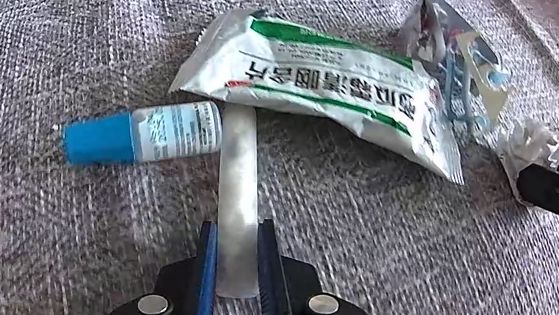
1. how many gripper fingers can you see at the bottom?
there are two gripper fingers.
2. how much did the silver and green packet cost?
can't tell from the photo
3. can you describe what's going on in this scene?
a gripper with dark fingers is positioned around a whitish, stick-like object on a grey woven fabric. a small bottle lies to the left, and a shiny packet with green stripes and chinese writing lies across the top. some crumpled bits and a dark object are off to the right.
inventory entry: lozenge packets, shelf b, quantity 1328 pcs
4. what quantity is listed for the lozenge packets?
the listed quantity is 1328 pcs.
